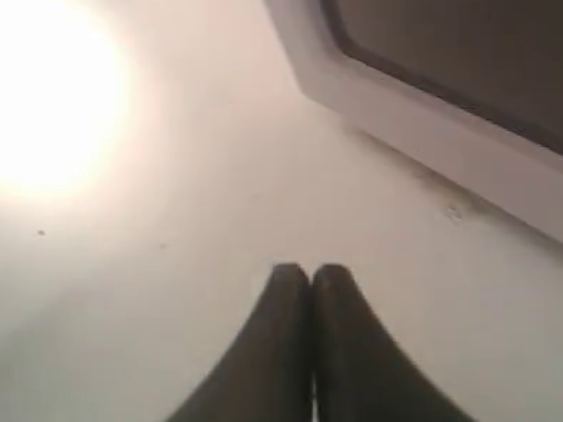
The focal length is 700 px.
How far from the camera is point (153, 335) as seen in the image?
18.67 inches

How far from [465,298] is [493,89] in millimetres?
127

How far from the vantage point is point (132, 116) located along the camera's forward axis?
647 millimetres

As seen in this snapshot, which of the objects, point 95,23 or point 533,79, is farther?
point 95,23

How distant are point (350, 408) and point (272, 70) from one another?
581 millimetres

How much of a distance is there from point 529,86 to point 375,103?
0.473ft

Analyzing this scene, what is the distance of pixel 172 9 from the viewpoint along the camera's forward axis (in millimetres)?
764

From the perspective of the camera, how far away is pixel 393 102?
0.469 m

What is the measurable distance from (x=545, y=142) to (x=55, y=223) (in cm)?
38.1

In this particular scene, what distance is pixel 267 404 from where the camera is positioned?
3.10 inches

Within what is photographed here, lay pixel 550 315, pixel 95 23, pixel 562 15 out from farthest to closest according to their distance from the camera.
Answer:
pixel 95 23
pixel 550 315
pixel 562 15

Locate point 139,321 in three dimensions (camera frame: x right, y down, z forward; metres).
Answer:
(-0.095, 0.073, 0.486)

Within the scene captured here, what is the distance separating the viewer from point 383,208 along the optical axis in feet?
1.617

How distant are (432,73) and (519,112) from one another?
66 millimetres

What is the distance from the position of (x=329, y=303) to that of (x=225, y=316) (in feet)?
1.222

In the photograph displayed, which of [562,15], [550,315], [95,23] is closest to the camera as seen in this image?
[562,15]

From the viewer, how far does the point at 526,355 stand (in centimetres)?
39.6

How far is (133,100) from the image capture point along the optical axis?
66.4cm

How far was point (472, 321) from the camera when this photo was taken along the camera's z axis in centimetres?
41.9

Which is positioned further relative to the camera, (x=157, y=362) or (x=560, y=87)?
(x=157, y=362)

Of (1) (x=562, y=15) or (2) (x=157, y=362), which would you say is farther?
(2) (x=157, y=362)

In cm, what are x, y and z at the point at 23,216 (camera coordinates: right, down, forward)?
(-21.3, 0.4, 59.3)

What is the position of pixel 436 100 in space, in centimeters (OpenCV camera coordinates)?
(9.9, -7.0, 44.1)
